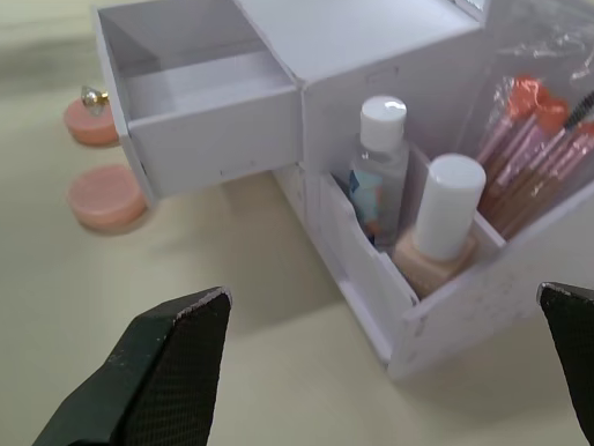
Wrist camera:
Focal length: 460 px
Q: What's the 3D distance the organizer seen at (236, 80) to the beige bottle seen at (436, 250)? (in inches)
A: 7.5 inches
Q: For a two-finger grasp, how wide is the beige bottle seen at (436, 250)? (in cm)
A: 3.1 centimeters
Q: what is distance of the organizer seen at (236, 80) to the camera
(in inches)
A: 12.0 inches
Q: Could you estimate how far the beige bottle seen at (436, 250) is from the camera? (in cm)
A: 20.9 centimeters
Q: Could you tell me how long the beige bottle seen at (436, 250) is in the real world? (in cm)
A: 7.0 centimeters
